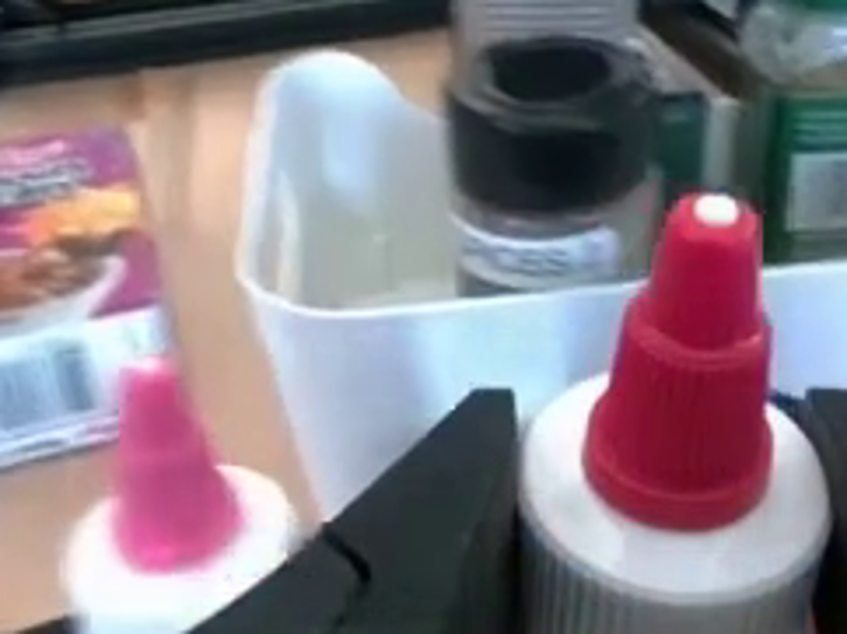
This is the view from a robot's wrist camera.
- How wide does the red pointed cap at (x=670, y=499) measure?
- 1.1 centimeters
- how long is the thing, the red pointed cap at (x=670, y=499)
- 2.5 centimeters
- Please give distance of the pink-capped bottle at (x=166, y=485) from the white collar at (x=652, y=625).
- 6.9 centimeters
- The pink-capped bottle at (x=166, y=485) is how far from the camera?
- 13.1 centimeters
